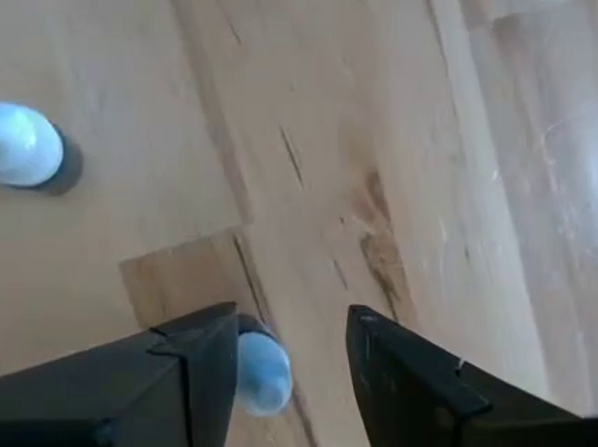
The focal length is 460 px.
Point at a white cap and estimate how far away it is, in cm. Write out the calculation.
Location: (13, 139)
Opposite edges: (5, 183), (21, 105)
Apparent size = √((21 − 5)² + (183 − 105)²) = 80 px
True size ≈ 1.7 cm
Depth = focal length × true size ÷ apparent size = 460 × 1.7 ÷ 80 = 9.8 cm
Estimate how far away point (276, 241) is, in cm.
14.6
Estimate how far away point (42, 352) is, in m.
0.135
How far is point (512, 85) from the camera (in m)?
0.158
